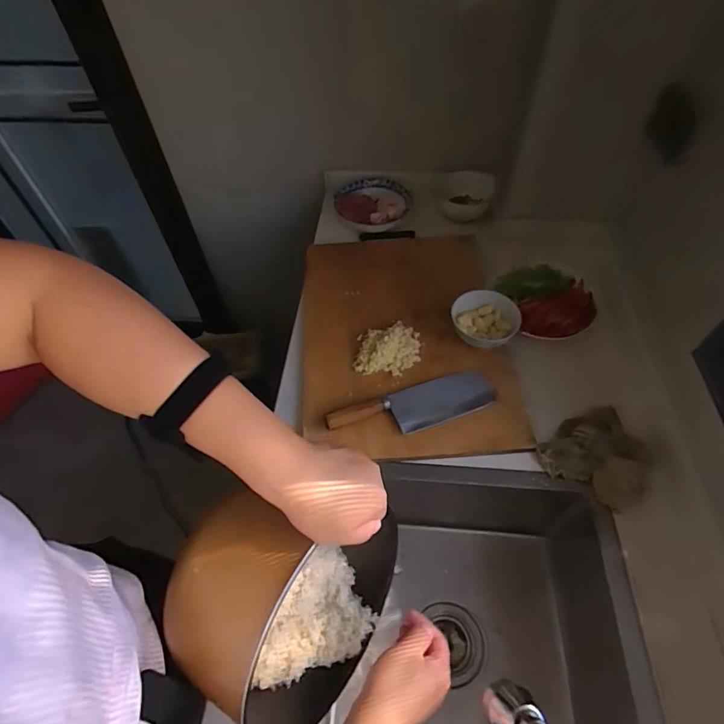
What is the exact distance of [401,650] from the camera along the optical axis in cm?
42.3

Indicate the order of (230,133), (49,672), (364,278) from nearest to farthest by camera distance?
1. (49,672)
2. (364,278)
3. (230,133)

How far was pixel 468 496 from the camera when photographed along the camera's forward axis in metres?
0.667

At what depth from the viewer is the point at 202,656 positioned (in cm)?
37.0

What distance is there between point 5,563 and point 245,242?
130.8 centimetres

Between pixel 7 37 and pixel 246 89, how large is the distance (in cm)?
55.5

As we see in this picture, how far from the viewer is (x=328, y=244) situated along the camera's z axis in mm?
941

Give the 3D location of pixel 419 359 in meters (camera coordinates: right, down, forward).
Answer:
(0.096, -0.005, 0.746)

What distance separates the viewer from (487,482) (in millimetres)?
640

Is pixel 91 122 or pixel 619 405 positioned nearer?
pixel 619 405

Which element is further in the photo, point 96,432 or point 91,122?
point 96,432

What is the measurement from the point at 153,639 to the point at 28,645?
22.0cm

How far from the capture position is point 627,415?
2.243 ft

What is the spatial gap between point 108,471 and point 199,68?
1.303 m

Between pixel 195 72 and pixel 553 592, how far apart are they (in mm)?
1378

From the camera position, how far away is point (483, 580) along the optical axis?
0.896 m

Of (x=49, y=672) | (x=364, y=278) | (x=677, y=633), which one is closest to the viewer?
(x=49, y=672)

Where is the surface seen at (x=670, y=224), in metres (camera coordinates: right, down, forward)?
(0.543, -0.243, 0.776)

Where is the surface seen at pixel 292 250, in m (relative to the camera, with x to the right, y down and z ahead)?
(-0.222, -0.355, 1.406)

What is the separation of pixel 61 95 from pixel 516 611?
1597 mm

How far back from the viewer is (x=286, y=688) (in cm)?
46.8

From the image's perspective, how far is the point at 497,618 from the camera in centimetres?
86.0

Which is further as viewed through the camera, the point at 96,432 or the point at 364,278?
the point at 96,432
